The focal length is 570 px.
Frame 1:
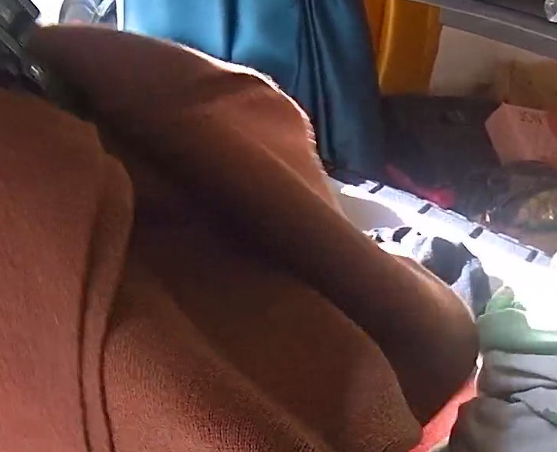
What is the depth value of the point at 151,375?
0.103 m
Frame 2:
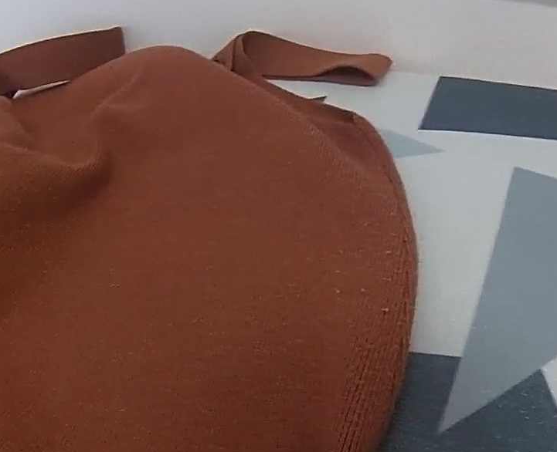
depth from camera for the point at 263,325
0.180 m
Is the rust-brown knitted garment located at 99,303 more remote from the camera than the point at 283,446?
yes
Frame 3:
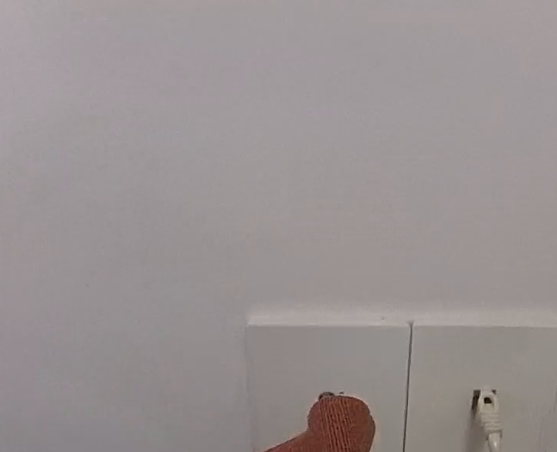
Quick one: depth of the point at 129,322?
0.294 m
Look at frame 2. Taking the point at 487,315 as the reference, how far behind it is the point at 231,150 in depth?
0.045 m
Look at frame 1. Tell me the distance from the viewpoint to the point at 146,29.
0.651 m
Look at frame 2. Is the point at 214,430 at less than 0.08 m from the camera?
no
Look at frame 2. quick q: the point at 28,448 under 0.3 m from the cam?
yes
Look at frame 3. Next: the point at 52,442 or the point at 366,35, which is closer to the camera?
the point at 366,35
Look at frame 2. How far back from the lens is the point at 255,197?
0.227 m
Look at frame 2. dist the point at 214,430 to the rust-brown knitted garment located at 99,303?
0.072 m
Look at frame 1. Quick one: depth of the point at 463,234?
0.499 m
